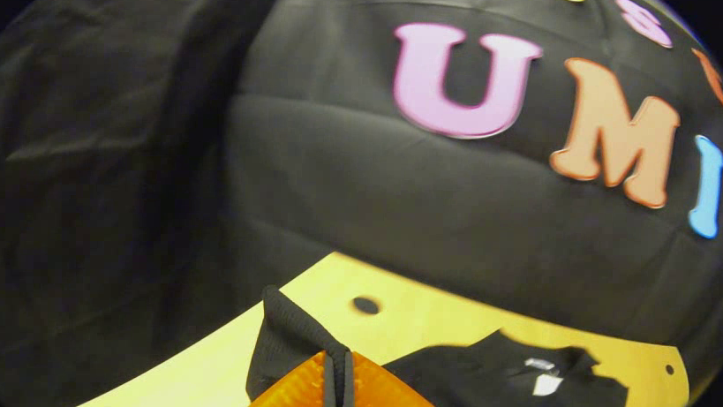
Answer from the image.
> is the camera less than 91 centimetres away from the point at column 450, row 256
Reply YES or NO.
YES.
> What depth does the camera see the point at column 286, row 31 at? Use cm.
61.0 centimetres.
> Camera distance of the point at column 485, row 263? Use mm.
506 millimetres.
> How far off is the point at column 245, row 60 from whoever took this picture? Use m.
0.636 metres.
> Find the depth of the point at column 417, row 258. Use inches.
21.7 inches.
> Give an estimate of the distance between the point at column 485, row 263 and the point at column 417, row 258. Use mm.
143 millimetres.
